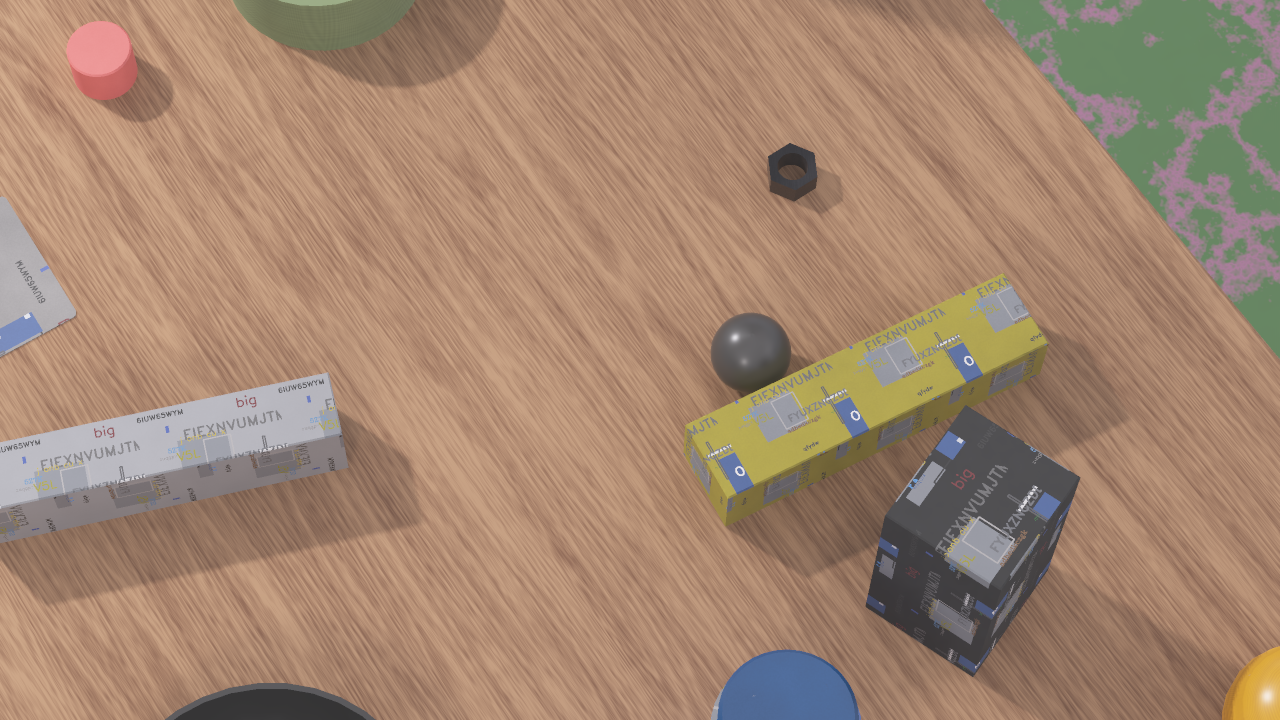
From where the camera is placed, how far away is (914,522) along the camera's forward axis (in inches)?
60.20

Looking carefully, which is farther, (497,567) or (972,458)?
(497,567)

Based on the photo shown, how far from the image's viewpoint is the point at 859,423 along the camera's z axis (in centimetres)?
164.6

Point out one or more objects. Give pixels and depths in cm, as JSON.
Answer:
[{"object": "cylinder", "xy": [102, 60], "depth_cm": 174.6}, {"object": "ball", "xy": [750, 352], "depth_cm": 166.1}]

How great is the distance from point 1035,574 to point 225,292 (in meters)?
0.461

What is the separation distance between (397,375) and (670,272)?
159mm

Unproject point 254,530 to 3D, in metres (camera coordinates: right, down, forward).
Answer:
(-0.201, 0.089, 1.660)

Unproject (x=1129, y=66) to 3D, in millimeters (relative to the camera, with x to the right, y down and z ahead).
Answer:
(403, -242, 2619)

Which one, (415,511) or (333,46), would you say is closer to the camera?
(415,511)

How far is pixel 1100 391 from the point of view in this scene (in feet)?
5.574

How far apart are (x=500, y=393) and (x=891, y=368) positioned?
209 mm

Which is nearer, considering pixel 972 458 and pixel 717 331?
pixel 972 458

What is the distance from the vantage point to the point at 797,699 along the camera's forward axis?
1.502m

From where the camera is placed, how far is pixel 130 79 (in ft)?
5.785

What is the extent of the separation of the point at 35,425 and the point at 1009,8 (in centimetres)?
119.0

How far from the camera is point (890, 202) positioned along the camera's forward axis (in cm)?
174.6

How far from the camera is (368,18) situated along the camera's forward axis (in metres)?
1.764

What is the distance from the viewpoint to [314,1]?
68.49 inches
